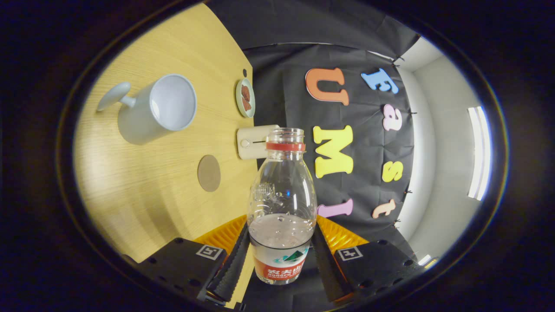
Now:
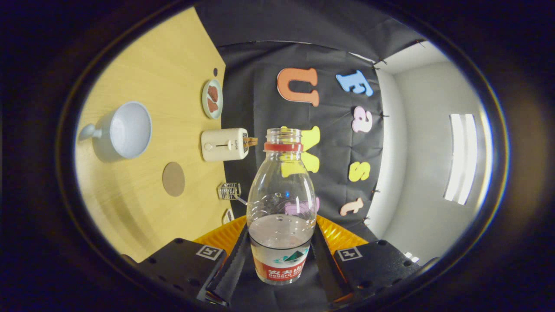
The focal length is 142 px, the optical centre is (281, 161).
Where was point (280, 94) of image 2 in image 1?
[310, 94]
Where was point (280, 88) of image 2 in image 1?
[309, 88]
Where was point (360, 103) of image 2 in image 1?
[388, 101]
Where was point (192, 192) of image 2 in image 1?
[227, 189]
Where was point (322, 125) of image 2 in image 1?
[354, 124]
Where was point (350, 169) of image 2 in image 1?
[383, 169]
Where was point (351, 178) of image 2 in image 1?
[384, 179]
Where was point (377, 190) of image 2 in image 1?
[409, 191]
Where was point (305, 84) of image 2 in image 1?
[332, 84]
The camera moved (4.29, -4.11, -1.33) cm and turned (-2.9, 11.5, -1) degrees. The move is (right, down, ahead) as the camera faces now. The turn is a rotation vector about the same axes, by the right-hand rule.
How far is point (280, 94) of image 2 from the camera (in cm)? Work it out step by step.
Match in image 1: (310, 94)
Lens distortion: too large to triangulate
Depth ~ 81.4 cm
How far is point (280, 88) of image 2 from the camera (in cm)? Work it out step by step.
Match in image 1: (309, 88)
Lens distortion: too large to triangulate
Depth ~ 80.3 cm
